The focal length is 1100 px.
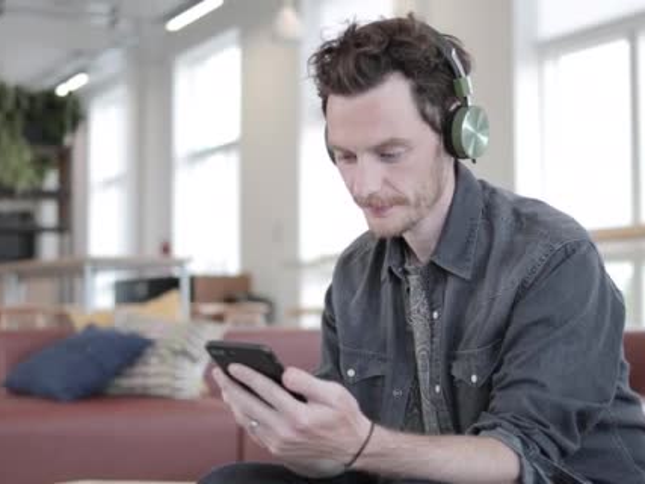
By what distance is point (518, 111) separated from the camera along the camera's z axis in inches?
253

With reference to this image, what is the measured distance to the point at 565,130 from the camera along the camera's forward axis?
6410 mm

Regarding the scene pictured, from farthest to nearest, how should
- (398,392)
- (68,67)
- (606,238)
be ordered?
1. (68,67)
2. (606,238)
3. (398,392)

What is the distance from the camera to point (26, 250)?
9.38 meters

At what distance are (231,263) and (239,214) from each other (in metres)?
0.63

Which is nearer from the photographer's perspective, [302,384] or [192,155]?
[302,384]

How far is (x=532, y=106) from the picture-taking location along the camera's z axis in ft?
21.3

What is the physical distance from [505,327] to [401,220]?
0.21 m

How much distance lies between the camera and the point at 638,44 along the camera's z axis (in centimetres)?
588

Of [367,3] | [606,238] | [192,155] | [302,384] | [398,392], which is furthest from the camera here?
[192,155]

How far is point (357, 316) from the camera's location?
69.5 inches

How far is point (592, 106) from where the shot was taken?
6212 mm

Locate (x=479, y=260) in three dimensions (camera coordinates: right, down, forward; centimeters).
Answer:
(23, 3, 164)

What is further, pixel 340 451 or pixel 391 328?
pixel 391 328

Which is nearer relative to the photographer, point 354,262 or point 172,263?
point 354,262

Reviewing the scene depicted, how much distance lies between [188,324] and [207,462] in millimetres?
767

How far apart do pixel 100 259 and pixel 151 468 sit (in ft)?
11.3

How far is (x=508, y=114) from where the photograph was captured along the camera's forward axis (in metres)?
6.44

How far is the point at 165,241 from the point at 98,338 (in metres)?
7.55

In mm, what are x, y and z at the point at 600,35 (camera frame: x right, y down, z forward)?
(1547, -1148, 6122)

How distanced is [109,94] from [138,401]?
994 cm

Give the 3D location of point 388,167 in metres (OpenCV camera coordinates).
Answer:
(0.09, -0.11, 1.55)

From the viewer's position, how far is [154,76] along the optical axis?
11455 mm
